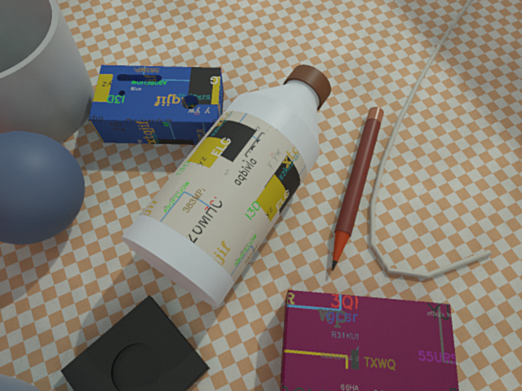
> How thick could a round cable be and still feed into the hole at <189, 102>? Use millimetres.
12
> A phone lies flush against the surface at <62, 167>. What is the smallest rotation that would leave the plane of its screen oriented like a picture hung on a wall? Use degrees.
27
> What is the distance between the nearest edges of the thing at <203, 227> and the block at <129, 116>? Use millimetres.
5
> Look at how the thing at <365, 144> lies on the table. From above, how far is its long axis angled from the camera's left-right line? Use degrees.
71
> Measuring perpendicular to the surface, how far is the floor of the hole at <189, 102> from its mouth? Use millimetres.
9
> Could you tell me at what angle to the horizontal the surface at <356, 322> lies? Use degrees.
0
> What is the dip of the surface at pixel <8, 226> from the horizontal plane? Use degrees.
65
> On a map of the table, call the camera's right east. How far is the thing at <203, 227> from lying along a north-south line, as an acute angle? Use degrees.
32
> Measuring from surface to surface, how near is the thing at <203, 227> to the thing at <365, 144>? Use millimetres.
29
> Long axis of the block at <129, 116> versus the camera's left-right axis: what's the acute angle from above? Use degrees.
1
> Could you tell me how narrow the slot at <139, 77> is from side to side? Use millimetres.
6
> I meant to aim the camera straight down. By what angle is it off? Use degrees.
25
